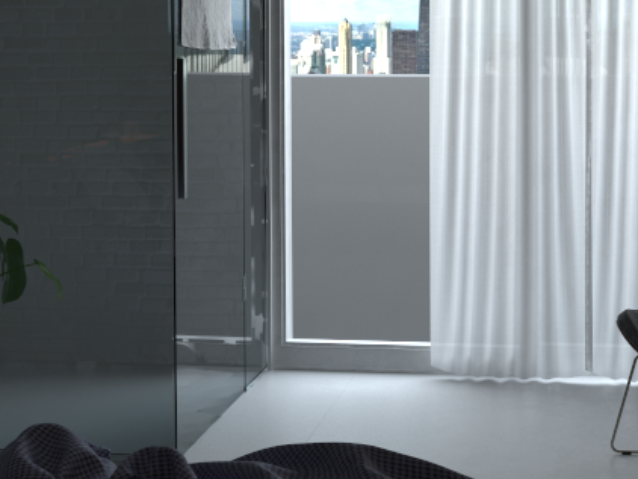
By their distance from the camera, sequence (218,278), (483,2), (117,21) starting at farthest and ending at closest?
(483,2) > (218,278) > (117,21)

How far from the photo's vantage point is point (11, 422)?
4.43m

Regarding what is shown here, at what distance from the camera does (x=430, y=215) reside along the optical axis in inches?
205

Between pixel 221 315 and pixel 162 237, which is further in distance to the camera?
pixel 221 315

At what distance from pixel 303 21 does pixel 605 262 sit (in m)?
1.52

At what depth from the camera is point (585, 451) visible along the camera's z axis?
435 cm

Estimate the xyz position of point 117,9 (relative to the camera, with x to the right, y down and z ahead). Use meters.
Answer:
(-0.63, -0.72, 4.16)

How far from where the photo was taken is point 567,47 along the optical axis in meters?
5.02

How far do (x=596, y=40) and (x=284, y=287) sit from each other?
159 cm

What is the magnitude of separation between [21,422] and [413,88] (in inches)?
76.8

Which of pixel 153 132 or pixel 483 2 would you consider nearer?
pixel 153 132

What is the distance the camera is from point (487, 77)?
16.5 ft

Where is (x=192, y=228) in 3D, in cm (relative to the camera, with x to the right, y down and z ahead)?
(-41, -4, 442)

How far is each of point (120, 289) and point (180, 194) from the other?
35cm

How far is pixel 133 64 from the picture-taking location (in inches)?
164

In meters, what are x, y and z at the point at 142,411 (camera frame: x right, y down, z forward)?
(-0.55, 0.53, 4.34)

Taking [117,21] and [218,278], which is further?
[218,278]

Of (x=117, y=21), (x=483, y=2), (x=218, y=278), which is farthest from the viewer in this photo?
(x=483, y=2)

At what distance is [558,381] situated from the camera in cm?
520

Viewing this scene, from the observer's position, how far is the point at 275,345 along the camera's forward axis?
5477 millimetres

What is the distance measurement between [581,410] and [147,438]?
60.8 inches

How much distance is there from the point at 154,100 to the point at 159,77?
72 millimetres

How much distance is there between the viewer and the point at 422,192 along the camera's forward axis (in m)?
5.32
